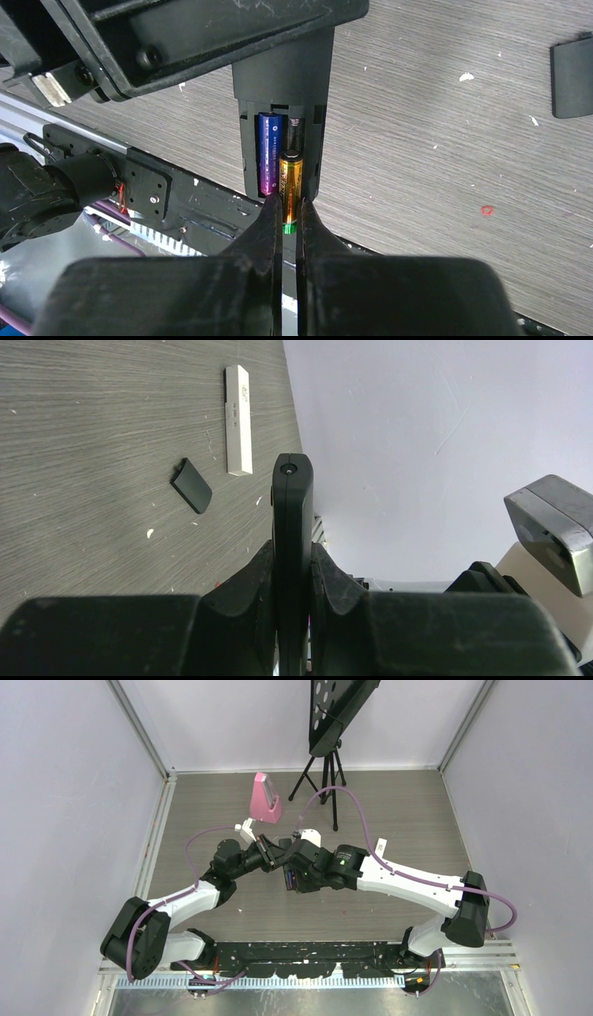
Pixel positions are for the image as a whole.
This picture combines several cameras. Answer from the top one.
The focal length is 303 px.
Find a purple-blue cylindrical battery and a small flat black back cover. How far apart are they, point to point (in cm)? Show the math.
Purple-blue cylindrical battery: at (269, 154), depth ≈ 13.5 cm
Small flat black back cover: at (573, 77), depth ≈ 22.4 cm
Offset in the image plane ≈ 22.6 cm
Depth offset = 22.4 − 13.5 = 8.9 cm
Straight-line distance = √(offset in the image plane² + depth offset²) = √(22.6² + 8.9²) = 24.3 cm
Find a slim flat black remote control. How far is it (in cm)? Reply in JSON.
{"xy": [282, 77], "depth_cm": 11.4}
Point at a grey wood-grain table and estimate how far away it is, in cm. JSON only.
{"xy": [433, 126], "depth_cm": 26.8}
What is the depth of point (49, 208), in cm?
29.2
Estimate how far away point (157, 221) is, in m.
0.399
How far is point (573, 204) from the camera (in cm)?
25.5
